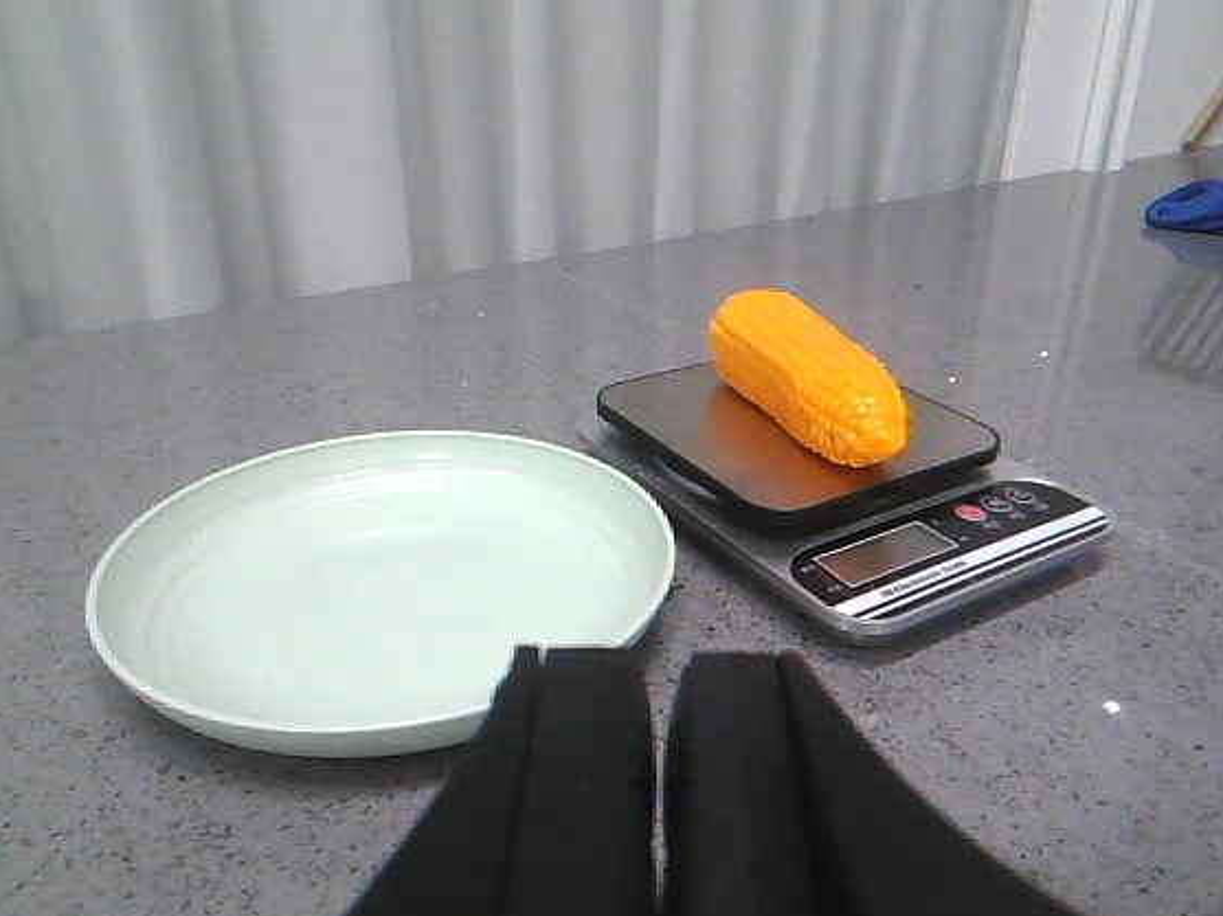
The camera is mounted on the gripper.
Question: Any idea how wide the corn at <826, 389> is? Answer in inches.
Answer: About 1.8 inches.

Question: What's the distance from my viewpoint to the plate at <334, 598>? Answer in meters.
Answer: About 0.392 meters.

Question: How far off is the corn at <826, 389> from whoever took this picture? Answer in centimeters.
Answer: About 42.1 centimeters.

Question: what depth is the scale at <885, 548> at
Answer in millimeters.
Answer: About 400 millimeters.

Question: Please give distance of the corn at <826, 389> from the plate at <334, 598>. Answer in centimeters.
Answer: About 20.1 centimeters.

